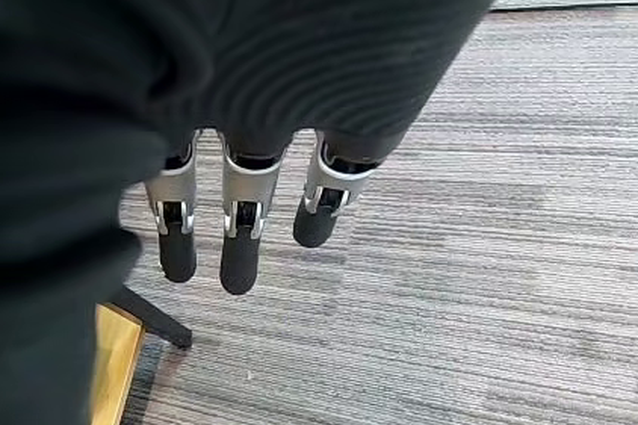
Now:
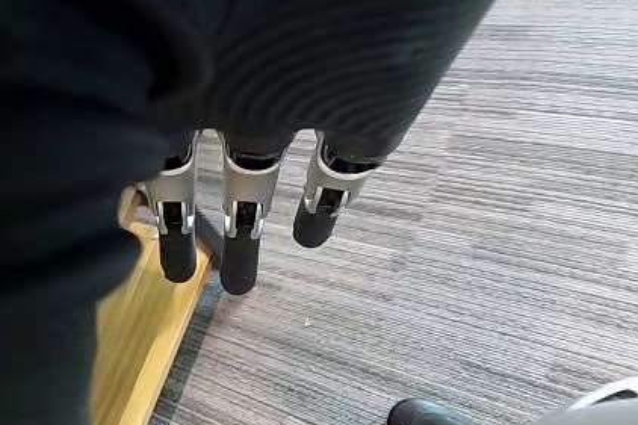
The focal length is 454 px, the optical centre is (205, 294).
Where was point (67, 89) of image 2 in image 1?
on the gripper
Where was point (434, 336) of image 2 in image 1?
[374, 377]
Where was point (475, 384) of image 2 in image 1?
[419, 422]
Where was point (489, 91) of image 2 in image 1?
hidden
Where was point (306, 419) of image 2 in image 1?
out of view
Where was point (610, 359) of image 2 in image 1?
[538, 382]
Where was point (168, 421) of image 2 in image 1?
out of view
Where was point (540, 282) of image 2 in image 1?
[463, 313]
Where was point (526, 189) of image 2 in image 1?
[438, 225]
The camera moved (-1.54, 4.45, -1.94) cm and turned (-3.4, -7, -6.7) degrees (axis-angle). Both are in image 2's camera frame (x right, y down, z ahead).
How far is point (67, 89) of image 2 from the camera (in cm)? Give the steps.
In image 1: it moves with the camera, so can't triangulate
Estimated depth ≈ 4.4 cm
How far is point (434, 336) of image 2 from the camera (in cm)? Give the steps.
In image 1: (374, 377)
Lens distortion: small
Corrected for the turn = (374, 377) rotated by (3.4, 7, 6.7) degrees = (428, 376)
Parallax in y = 376 - 336 = 40 px
Pixels from centre = 376 - 294 = 82 px
Depth = (focal length · move down - pixels from centre · move ahead) / parallax = (454 · 4.45 - 82 · (-1.94)) / 40 = (2020.3 - (-159.08)) / 40 = 2179.38 / 40 = 54.5 cm
